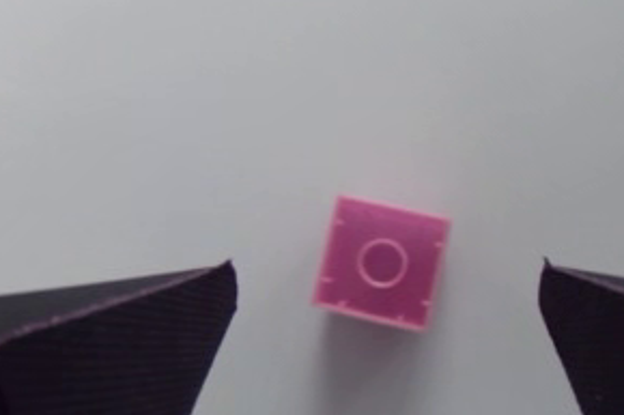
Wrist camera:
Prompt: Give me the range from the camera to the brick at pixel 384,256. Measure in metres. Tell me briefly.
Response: In this image, the depth of the brick at pixel 384,256 is roughly 0.131 metres.

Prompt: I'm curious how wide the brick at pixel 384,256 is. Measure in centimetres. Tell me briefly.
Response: Edge to edge, the brick at pixel 384,256 spans 3.1 centimetres.

